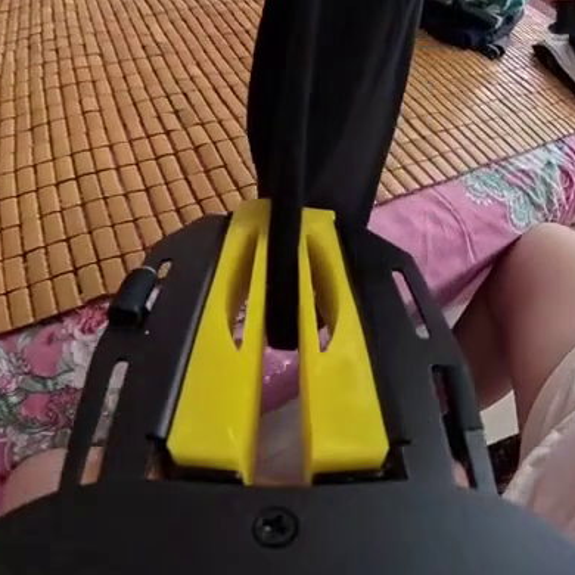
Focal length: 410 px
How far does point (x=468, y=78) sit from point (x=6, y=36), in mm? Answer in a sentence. The Euclidean distance from point (x=6, y=36) to point (x=468, y=78) measures 1274 mm.
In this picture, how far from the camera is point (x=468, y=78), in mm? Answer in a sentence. The z-distance from the camera to point (x=468, y=78) is 968 mm.
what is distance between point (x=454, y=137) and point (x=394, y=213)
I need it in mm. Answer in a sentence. The vector from point (x=454, y=137) to point (x=394, y=213) has a length of 294 mm.
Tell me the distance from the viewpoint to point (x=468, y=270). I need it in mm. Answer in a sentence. In this image, the depth of point (x=468, y=270) is roughly 727 mm.
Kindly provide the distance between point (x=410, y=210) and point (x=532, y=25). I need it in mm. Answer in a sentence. A string stretched from point (x=410, y=210) to point (x=532, y=25) would measure 1385 mm.
